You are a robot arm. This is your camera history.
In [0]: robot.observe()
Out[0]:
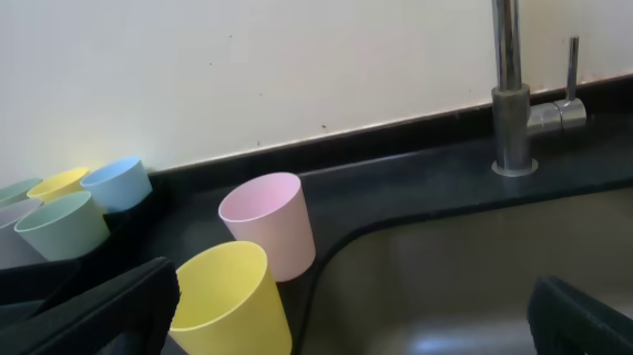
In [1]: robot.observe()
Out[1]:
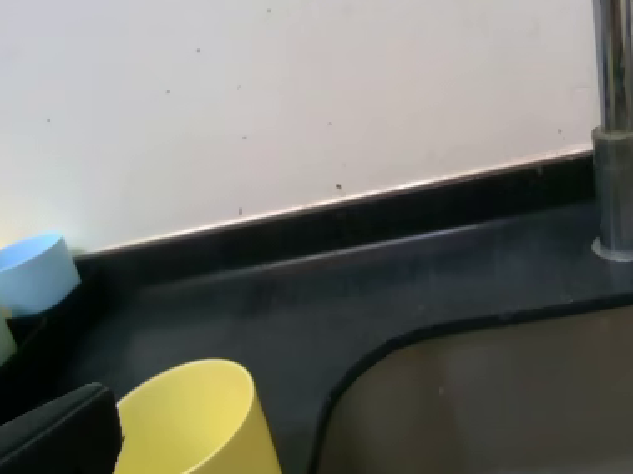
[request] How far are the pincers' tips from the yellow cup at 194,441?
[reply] Roughly 8.1 inches.
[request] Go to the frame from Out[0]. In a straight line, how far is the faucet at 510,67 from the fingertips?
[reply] I estimate 12.6 inches.
